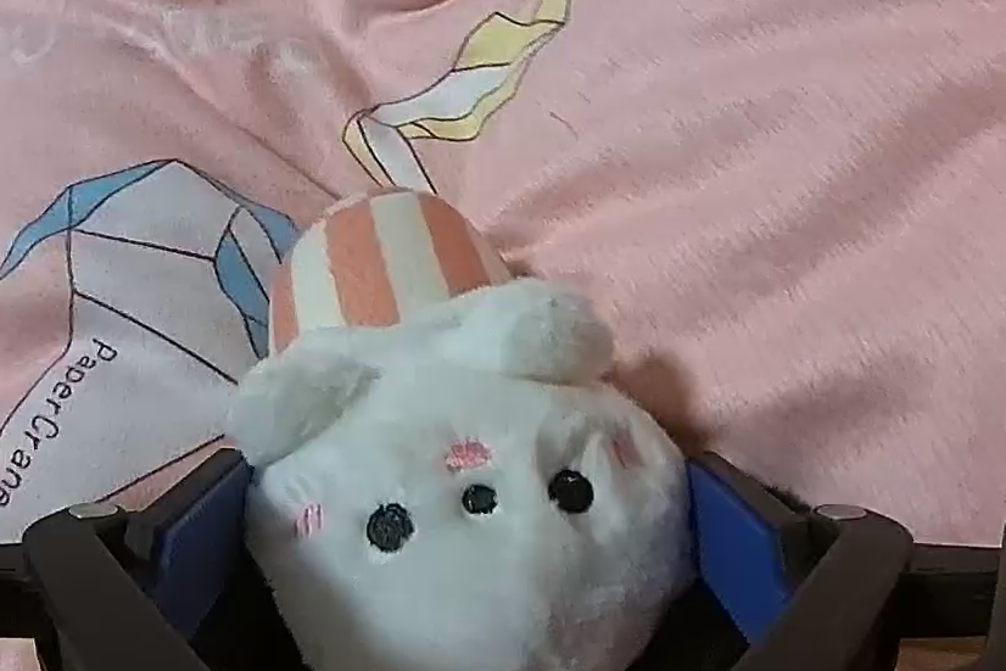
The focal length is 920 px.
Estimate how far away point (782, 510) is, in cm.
10.8
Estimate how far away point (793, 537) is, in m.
0.10
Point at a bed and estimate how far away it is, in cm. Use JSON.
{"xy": [896, 174], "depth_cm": 15.1}
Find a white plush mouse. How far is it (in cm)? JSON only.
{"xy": [470, 540], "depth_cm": 11.9}
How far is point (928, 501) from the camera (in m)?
0.13
